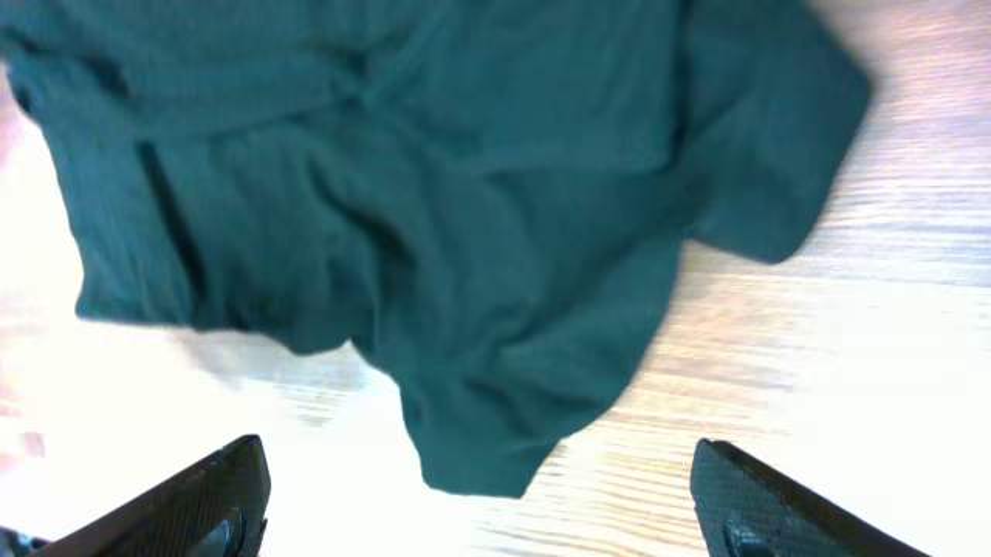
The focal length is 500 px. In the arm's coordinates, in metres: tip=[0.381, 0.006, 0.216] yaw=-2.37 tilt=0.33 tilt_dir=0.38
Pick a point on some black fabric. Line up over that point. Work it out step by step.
Black fabric: at (414, 178)
Spot straight below the gripper: (608, 228)
Offset right in the picture ≈ -0.130 m
Offset up in the picture ≈ 0.024 m
Picture right, in the arm's axes = (cos(yaw), sin(yaw)) = (cos(-2.37), sin(-2.37)) = (-0.717, -0.697)
Picture up, in the arm's axes = (-sin(yaw), cos(yaw)) = (0.697, -0.717)
Move = offset right * picture right + offset up * picture up = -0.130 * (-0.717, -0.697) + 0.024 * (0.697, -0.717) = (0.110, 0.073) m
Goal = tip + move = (0.381, 0.006) + (0.110, 0.073) = (0.491, 0.079) m
Distance to move = sqrt(0.110^2 + 0.073^2) = 0.132 m
Lined up before the move (within 0.02 m)? 0.132 >= 0.02, so no
